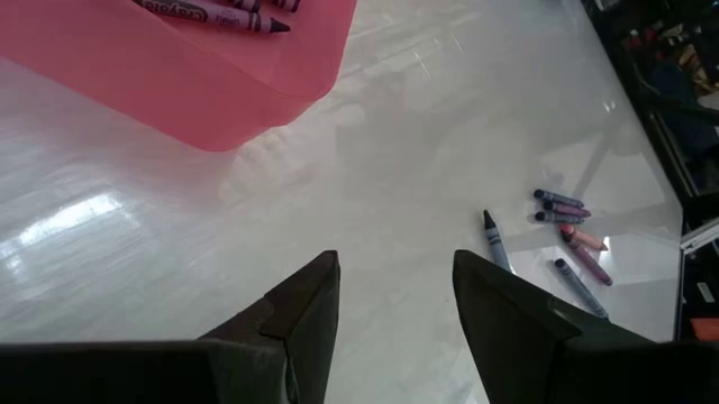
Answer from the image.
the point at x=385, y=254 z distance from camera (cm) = 20.6
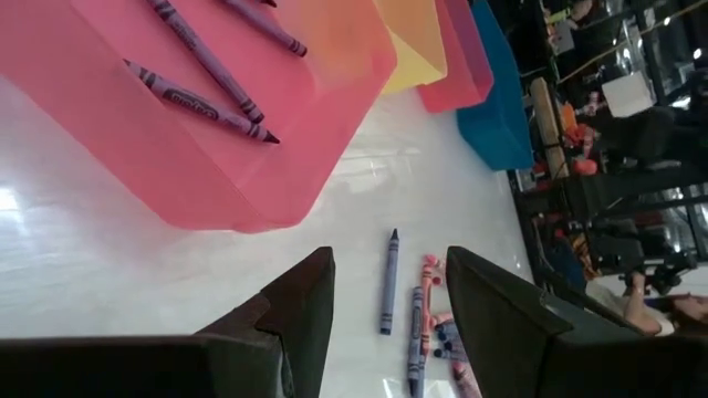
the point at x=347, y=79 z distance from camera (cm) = 27.4
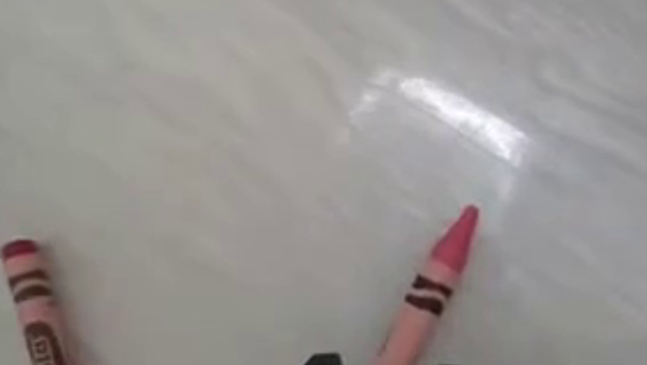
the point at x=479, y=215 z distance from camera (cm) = 17.0
